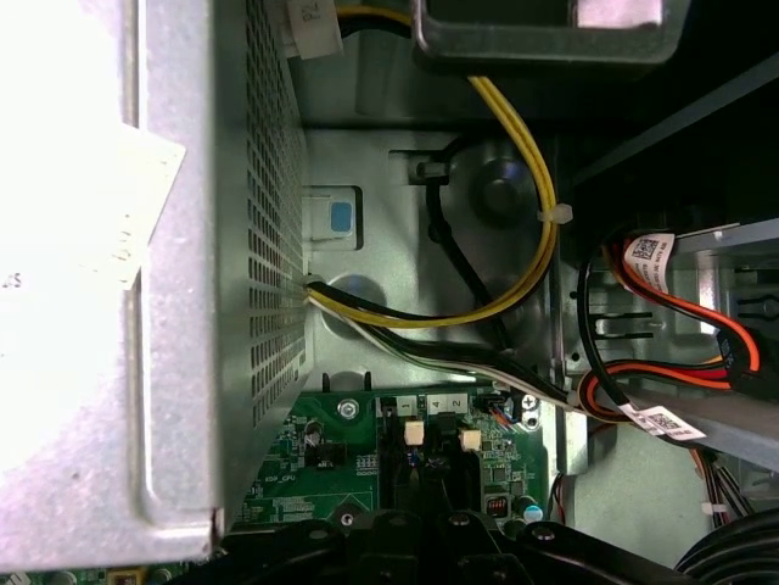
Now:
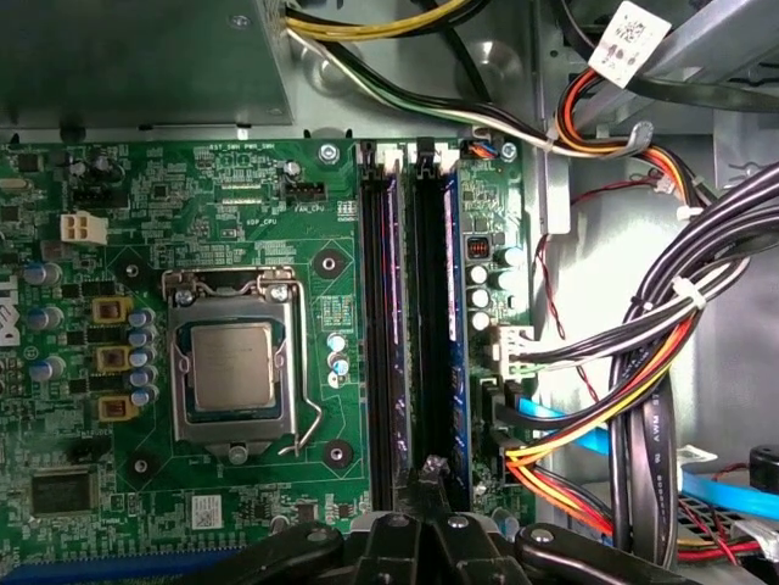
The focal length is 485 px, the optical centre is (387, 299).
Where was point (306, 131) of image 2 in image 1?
[324, 375]
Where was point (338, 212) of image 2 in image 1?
[357, 466]
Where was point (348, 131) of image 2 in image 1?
[367, 374]
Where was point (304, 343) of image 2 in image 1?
out of view
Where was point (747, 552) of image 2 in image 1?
out of view
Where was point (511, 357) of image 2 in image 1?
out of view
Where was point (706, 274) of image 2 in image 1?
out of view
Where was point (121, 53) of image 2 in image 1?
hidden
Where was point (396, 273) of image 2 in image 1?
hidden
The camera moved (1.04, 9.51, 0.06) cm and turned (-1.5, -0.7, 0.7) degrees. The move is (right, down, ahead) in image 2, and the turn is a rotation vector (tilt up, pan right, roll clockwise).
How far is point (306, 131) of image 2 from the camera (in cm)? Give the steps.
In image 1: (324, 375)
Lens distortion: small
With the camera's turn undone = (324, 375) rotated by (1.5, 0.7, -0.7) degrees = (331, 363)
Shift in y = 363 - 131 = 232 px
Pixels from centre = 363 - 299 = 64 px
Depth = (focal length * move down - pixels from centre * move ahead) / shift = (485 * 9.51 - 64 * 0.06) / 232 = (4612.35 - 3.84) / 232 = 4608.51 / 232 = 19.9 cm
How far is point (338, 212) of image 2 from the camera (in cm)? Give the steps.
In image 1: (357, 466)
Lens distortion: small
With the camera's turn undone = (357, 466) rotated by (1.5, 0.7, -0.7) degrees = (365, 452)
Shift in y = 452 - 212 = 240 px
Pixels from centre = 452 - 299 = 153 px
Depth = (focal length * move down - pixels from centre * move ahead) / shift = (485 * 9.51 - 153 * 0.06) / 240 = (4612.35 - 9.18) / 240 = 4603.17 / 240 = 19.2 cm
